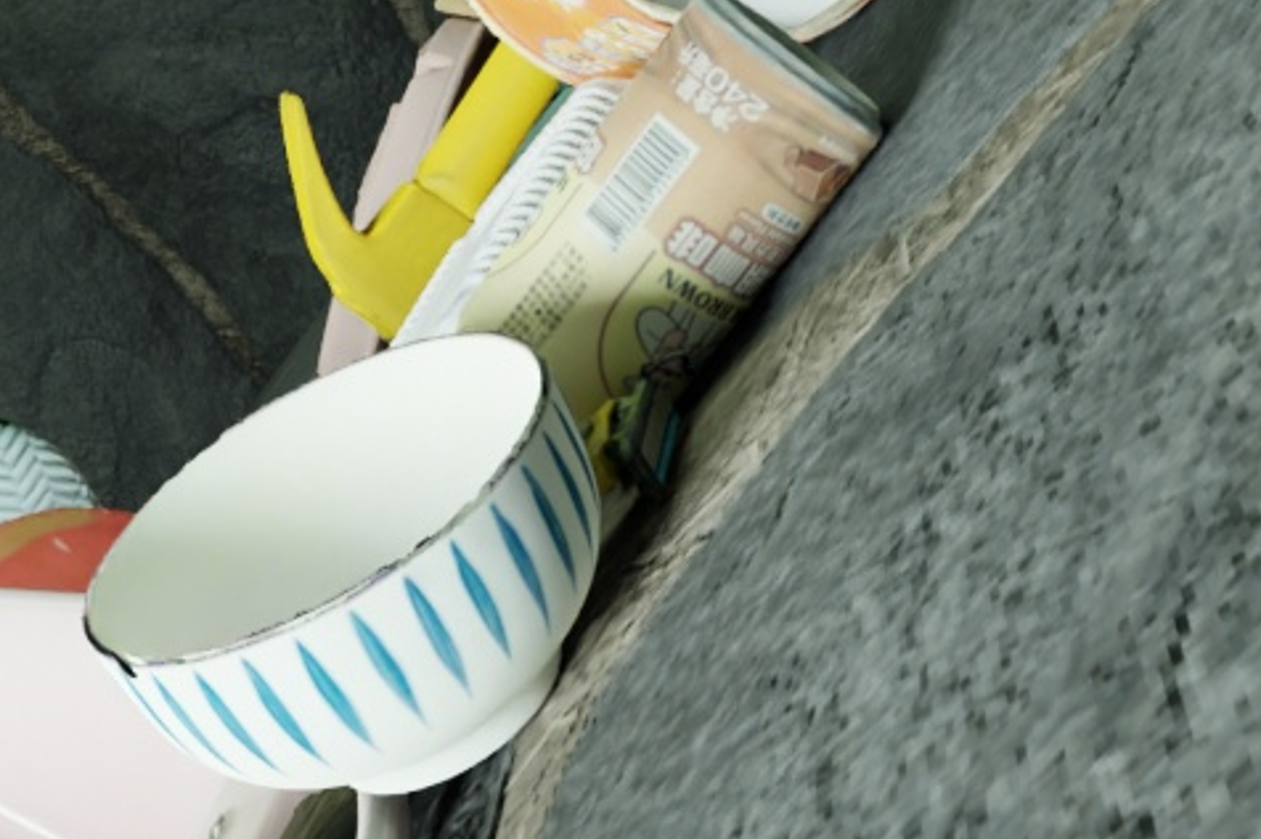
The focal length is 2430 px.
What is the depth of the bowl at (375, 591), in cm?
53.9
